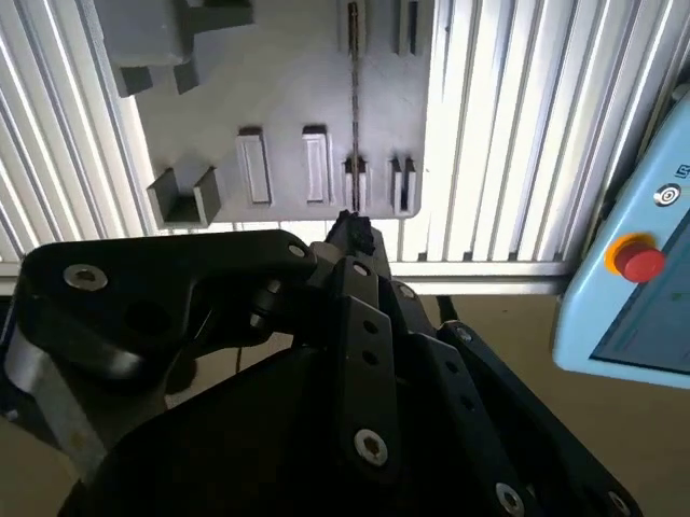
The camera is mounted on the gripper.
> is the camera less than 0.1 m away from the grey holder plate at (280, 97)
no
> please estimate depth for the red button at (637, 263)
0.305 m
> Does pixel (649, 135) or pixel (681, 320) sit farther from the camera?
pixel (681, 320)
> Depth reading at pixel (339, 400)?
0.069 m
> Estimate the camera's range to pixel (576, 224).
0.356 m
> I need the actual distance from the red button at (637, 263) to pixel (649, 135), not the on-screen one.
0.097 m
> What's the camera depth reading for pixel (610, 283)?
0.336 m
